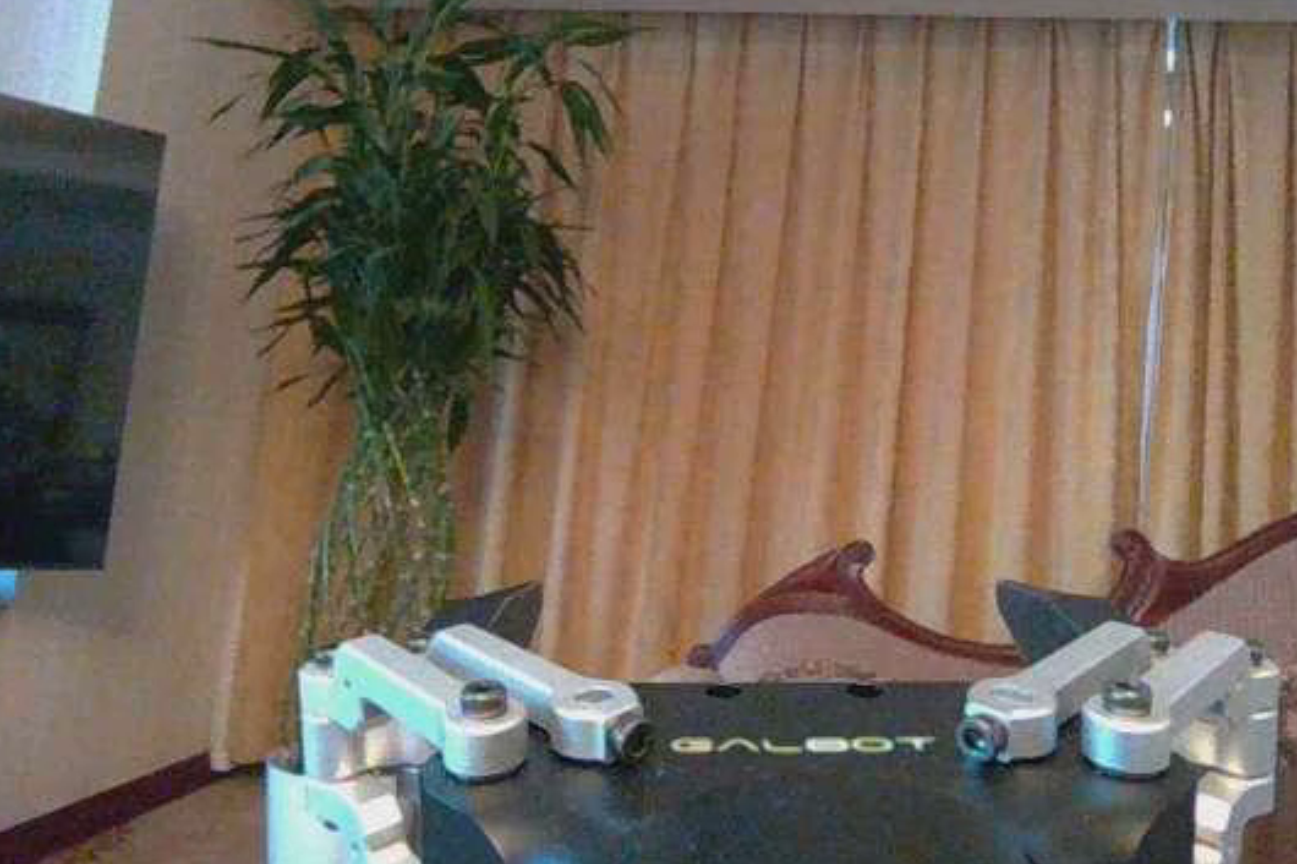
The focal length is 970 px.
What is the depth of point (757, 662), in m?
1.97
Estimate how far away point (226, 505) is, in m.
2.73
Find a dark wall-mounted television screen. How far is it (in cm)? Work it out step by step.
Location: (35, 351)
Edge pixels: (50, 108), (50, 569)
Size in the image = 569 − 108 = 461 px
Real size ≈ 93.7 cm
Depth = focal length × real size / size in the image = 970 × 93.7 / 461 = 197.2 cm
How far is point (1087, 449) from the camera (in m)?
2.48
